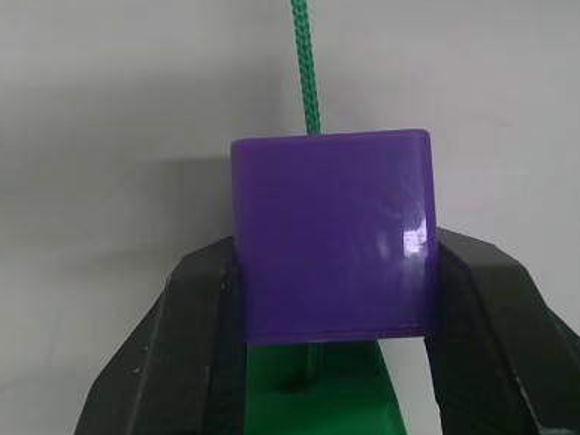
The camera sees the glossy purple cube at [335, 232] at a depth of eight centimetres.
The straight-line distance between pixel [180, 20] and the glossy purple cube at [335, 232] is five centimetres.
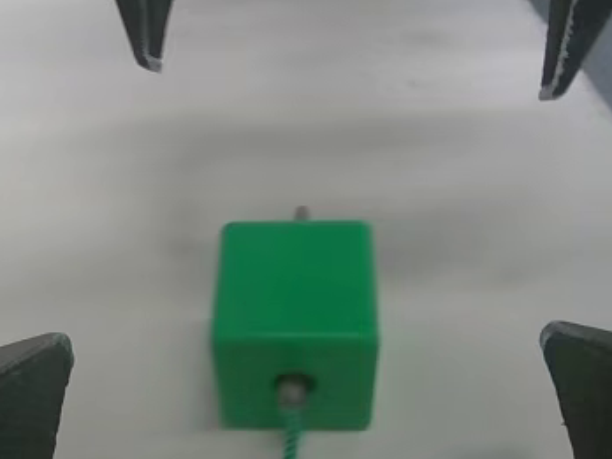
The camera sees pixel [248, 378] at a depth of twelve centimetres.
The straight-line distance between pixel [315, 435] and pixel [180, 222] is seven centimetres.
